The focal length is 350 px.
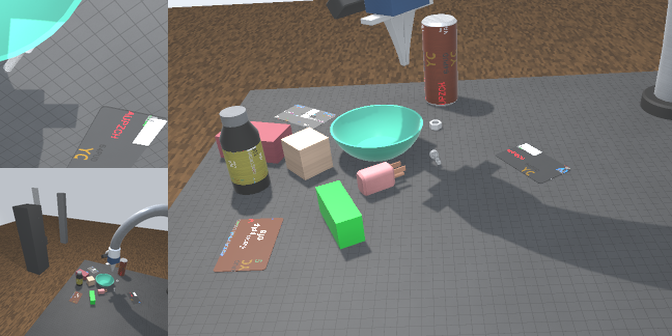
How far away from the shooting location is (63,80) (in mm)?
238

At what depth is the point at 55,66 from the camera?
22.9 cm

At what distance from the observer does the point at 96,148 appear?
0.954ft

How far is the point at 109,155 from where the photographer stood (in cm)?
29.9

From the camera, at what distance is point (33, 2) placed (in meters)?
0.171
